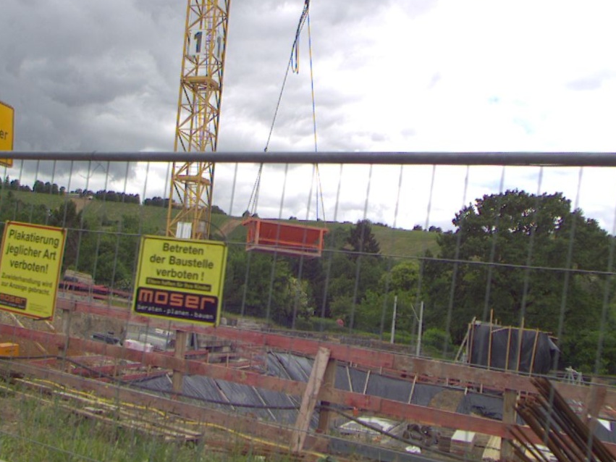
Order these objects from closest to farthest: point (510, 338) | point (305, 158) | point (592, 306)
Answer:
point (305, 158) → point (510, 338) → point (592, 306)

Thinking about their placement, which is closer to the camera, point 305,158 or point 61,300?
point 305,158

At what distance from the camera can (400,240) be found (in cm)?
229

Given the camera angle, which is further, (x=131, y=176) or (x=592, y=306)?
(x=592, y=306)

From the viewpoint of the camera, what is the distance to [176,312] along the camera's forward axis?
264 cm

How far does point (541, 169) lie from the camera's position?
211 cm

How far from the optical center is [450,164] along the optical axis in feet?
7.31

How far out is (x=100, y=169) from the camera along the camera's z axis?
9.63 feet

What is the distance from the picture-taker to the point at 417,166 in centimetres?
227

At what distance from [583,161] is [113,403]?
6.77m

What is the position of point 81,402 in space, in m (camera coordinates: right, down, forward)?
(-2.73, 1.97, 8.30)

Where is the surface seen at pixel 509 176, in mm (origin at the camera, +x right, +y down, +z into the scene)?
(579, -147, 2123)

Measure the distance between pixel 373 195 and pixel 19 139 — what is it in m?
5.89

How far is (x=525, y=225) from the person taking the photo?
8009 cm

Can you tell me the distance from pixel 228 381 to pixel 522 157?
6796 millimetres

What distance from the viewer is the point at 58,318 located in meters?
2.93

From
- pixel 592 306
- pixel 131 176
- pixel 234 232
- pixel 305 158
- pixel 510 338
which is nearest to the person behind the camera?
pixel 305 158

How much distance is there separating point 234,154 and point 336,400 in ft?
18.9

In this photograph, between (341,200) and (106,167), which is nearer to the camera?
(341,200)

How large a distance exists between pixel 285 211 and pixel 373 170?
1.10ft

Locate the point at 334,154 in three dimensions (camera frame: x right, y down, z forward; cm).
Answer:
(8, -24, 239)

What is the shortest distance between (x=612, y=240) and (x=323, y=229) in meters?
60.7

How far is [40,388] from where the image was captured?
8.65 m
